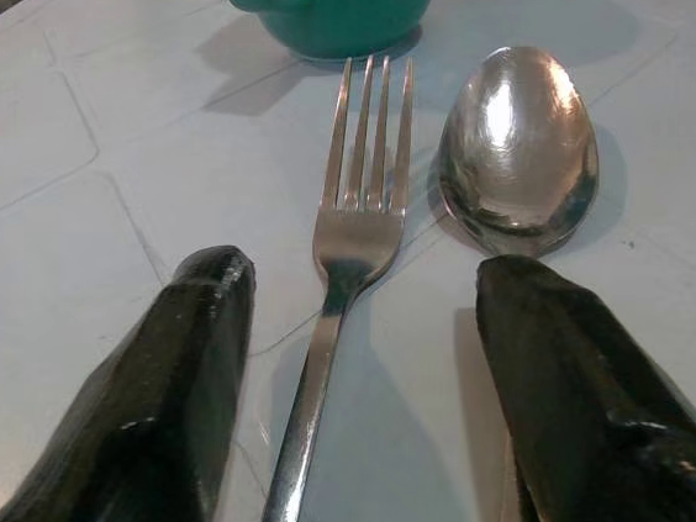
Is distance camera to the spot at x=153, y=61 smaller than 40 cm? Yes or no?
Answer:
Yes.
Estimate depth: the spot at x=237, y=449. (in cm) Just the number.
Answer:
9.7
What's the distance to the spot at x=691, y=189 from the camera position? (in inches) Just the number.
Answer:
5.3
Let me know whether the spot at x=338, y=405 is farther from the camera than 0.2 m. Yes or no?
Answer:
No.
